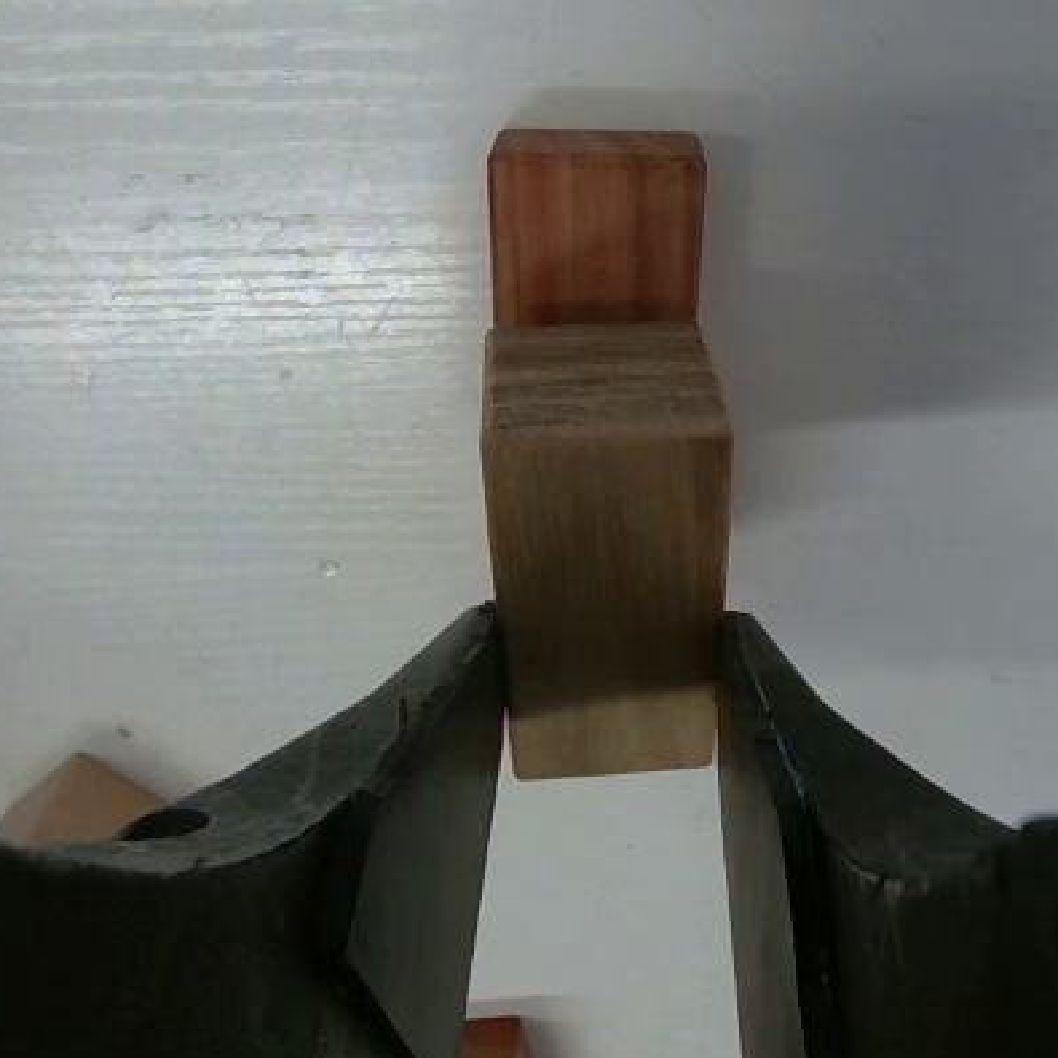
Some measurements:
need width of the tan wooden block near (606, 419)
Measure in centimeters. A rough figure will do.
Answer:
3 centimeters.
